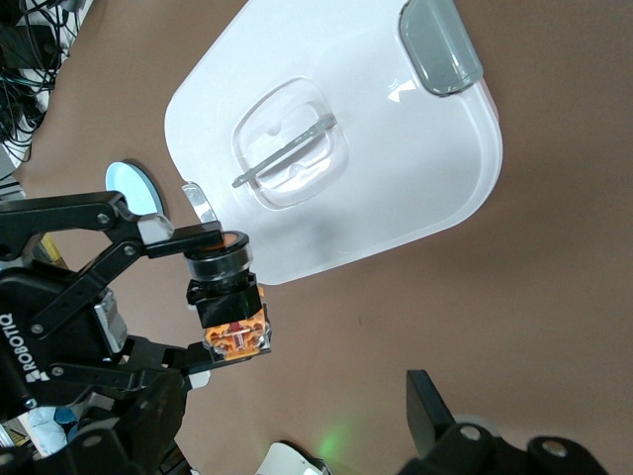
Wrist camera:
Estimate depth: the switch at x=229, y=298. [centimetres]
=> It's roughly 25.4 cm from the lens.
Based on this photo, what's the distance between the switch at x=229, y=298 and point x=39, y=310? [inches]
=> approx 4.7 in
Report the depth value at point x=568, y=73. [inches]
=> It's roughly 13.1 in from the lens.
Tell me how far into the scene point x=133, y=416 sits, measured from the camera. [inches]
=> I'd say 4.6 in.
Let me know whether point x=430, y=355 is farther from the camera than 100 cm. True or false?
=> false
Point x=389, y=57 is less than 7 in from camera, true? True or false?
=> false
